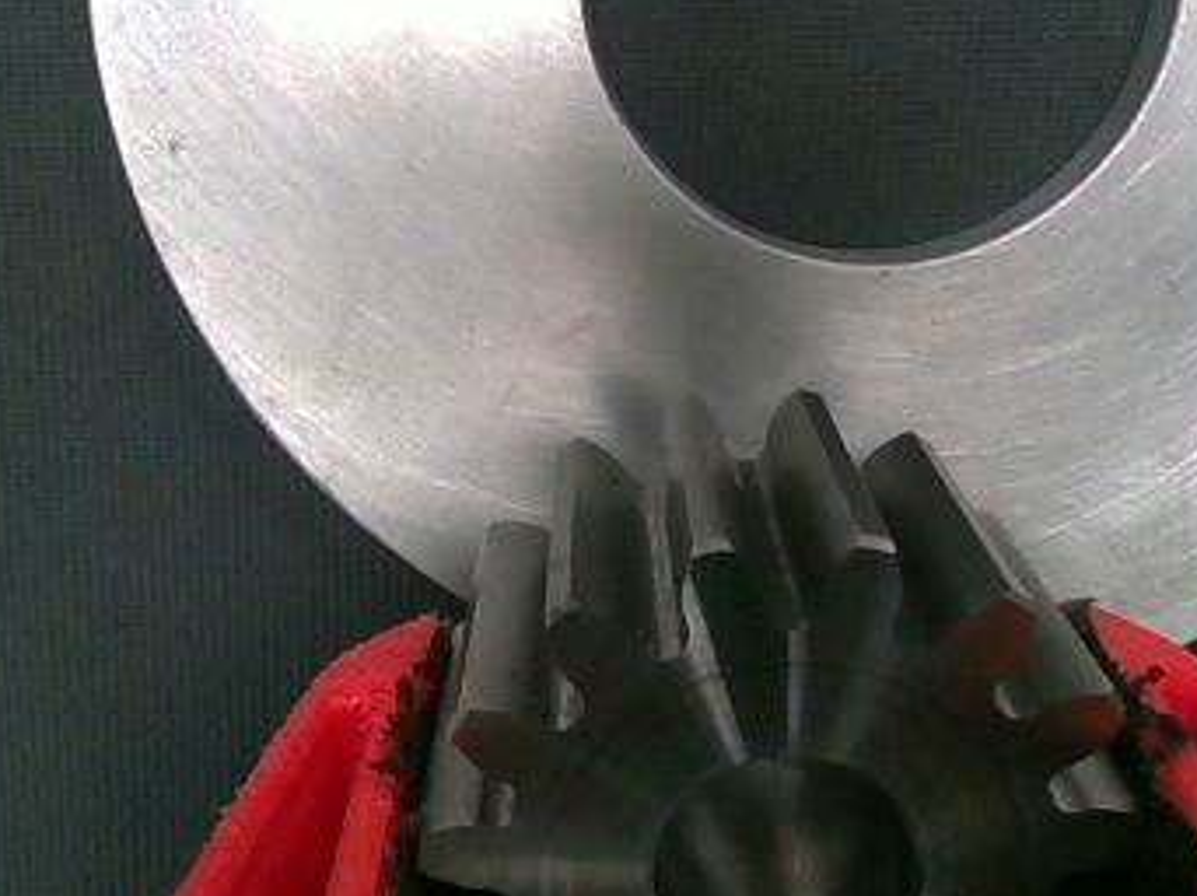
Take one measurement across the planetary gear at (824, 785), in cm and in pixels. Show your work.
Actual size: about 4.0 cm
Edges: (438, 721), (1128, 836)
Size in the image = sqrt((1128 - 438)^2 + (836 - 721)^2) = 700 px
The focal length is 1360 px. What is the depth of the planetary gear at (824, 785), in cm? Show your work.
Distance from the camera = focal length * actual size / size in the image = 1360 * 4.0 / 700 = 7.8 cm
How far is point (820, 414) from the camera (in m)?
0.092
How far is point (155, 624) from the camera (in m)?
0.136
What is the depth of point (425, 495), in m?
0.128
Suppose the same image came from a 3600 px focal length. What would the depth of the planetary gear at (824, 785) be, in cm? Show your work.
Distance from the camera = focal length * actual size / size in the image = 3600 * 4.0 / 700 = 20.6 cm
